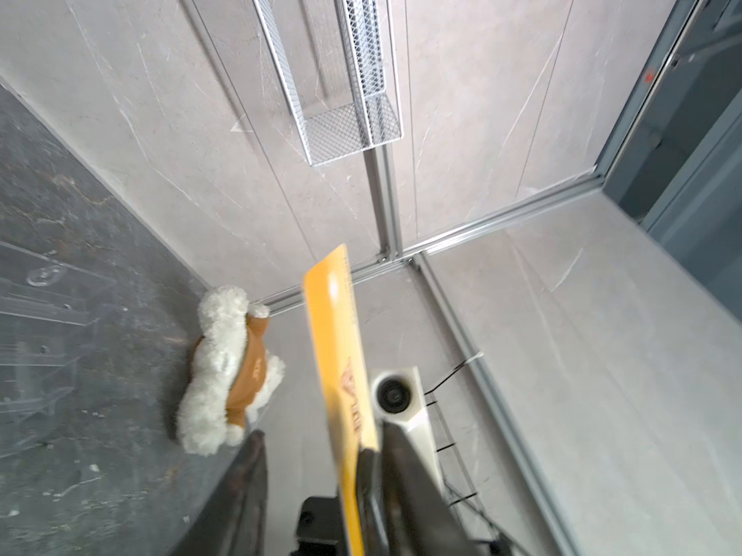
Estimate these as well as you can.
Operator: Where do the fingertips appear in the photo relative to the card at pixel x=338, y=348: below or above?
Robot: below
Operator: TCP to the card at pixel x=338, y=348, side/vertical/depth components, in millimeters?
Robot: 4 to the right / 25 up / 12 forward
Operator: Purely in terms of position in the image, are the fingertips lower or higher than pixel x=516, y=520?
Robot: higher
